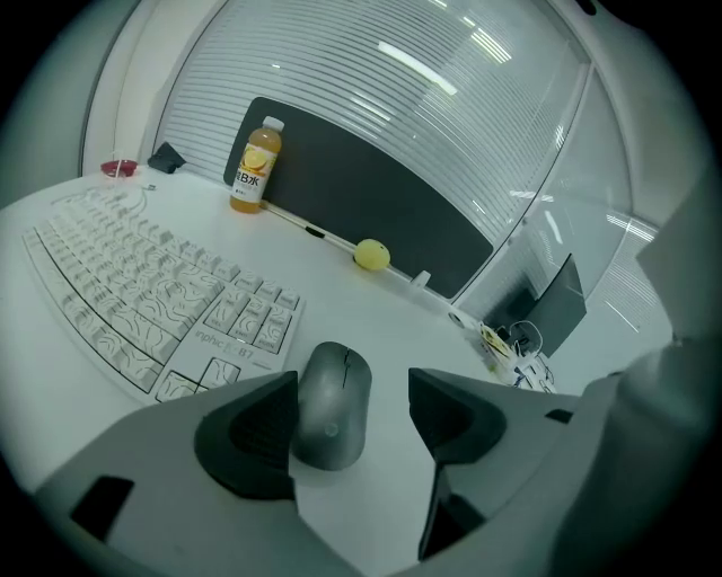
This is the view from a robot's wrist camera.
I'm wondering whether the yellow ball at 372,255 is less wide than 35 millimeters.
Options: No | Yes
No
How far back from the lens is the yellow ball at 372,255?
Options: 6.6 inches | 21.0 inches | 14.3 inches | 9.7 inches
14.3 inches
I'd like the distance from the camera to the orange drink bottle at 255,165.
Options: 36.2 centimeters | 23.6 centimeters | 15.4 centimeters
23.6 centimeters
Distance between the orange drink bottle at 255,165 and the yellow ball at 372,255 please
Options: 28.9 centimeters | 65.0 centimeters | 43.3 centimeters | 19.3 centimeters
28.9 centimeters
